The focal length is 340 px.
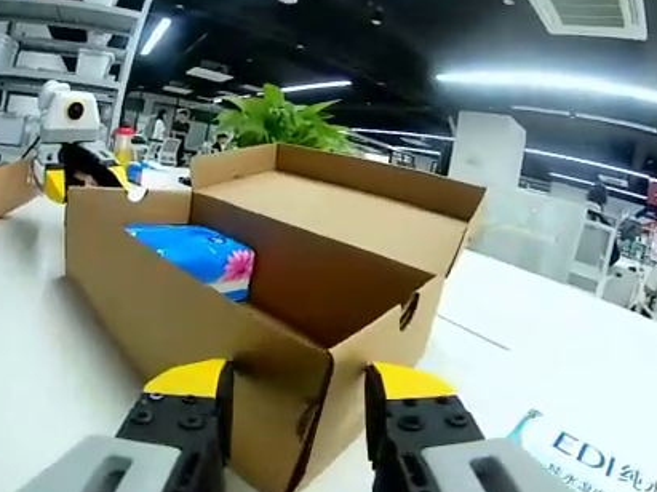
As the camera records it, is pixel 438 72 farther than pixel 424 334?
Yes

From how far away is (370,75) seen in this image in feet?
14.59

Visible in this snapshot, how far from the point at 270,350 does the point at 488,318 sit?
1.338 ft

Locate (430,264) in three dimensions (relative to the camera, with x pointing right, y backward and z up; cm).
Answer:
(8.2, -26.2, -1.6)

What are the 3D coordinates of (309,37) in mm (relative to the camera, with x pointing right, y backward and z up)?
(-175, -3615, 2590)

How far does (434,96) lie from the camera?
15.344ft

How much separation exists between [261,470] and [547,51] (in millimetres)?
3688

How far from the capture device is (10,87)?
1.71 m

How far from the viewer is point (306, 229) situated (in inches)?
12.12

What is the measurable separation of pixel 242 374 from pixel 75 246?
0.22 m

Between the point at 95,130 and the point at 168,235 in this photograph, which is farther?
the point at 95,130

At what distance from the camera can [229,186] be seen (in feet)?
1.31

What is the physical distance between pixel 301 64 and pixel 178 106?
2267 millimetres

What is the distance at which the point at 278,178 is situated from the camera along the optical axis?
1.439 feet

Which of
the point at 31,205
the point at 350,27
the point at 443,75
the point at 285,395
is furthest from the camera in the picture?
the point at 443,75

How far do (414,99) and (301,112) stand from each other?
4.72 m

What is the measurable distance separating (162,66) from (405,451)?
5910 mm

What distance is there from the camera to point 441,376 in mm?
265

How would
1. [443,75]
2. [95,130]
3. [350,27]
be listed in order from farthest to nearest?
[443,75]
[350,27]
[95,130]

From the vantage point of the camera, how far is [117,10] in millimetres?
1582

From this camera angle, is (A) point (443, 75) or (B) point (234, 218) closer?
(B) point (234, 218)

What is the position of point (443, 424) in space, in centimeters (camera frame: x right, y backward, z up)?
(3.1, -7.5, -4.6)

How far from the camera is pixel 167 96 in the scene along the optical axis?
4863 mm
